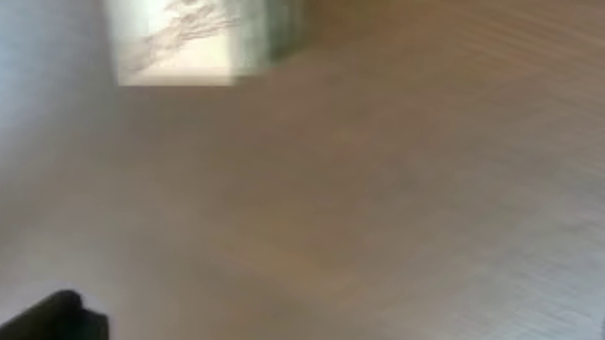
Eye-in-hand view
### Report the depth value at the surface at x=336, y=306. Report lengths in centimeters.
20.5

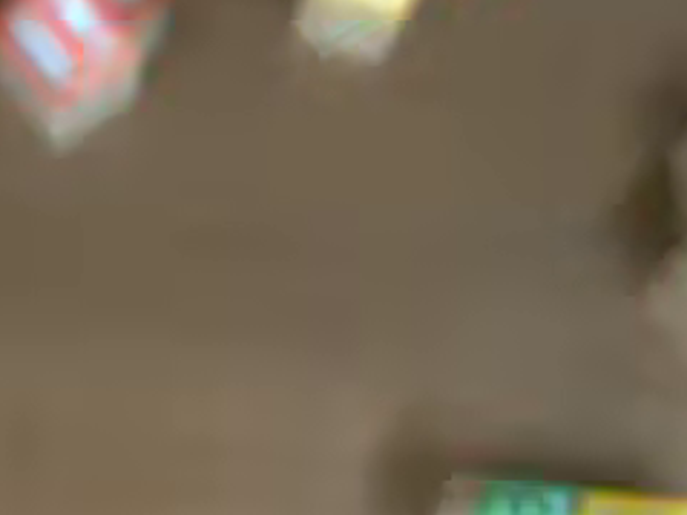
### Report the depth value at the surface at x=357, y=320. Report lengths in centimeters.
29.3

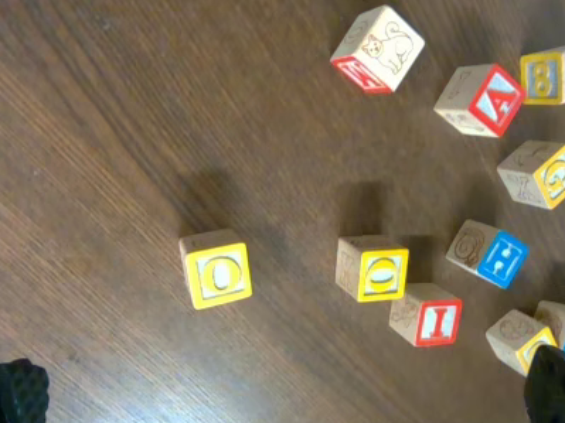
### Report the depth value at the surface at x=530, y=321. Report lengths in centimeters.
32.5

